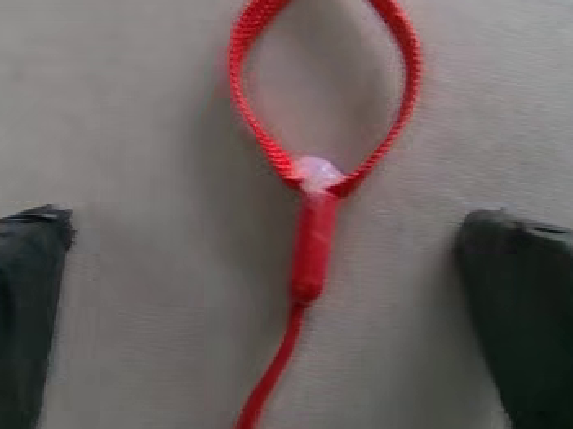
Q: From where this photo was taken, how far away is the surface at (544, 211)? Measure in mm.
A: around 113 mm
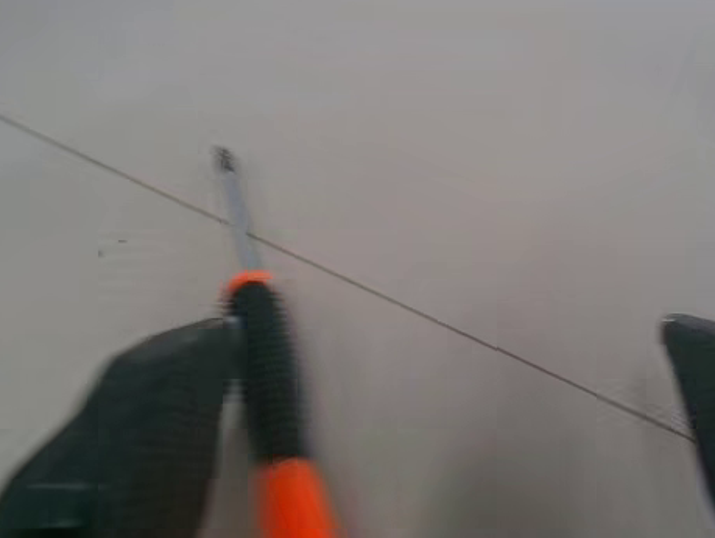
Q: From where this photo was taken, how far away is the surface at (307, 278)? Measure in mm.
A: around 148 mm
